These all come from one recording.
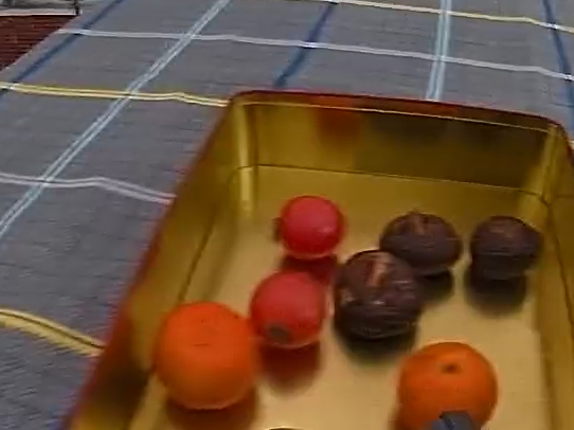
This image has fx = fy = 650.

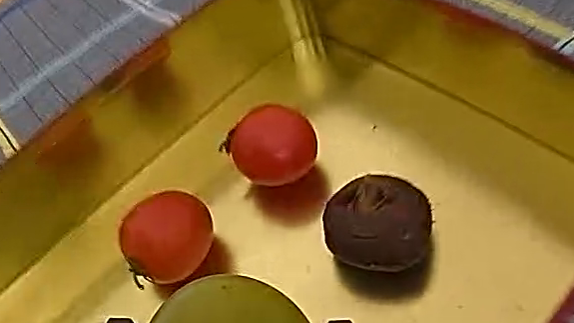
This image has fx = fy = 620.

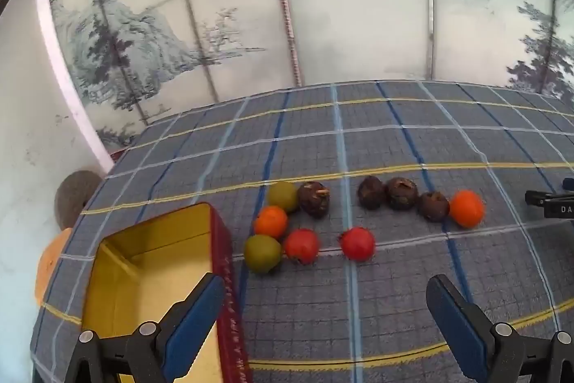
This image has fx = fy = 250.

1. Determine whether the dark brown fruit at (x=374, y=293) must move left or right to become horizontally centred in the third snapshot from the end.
left
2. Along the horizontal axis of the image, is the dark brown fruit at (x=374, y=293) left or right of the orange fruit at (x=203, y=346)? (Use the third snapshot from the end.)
right
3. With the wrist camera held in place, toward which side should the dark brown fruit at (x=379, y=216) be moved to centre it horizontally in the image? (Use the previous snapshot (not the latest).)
left
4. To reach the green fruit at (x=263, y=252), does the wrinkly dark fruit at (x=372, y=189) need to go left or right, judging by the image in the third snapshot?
left
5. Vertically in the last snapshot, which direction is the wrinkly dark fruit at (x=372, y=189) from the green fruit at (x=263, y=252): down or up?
up
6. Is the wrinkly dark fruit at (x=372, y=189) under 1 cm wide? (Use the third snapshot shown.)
nope
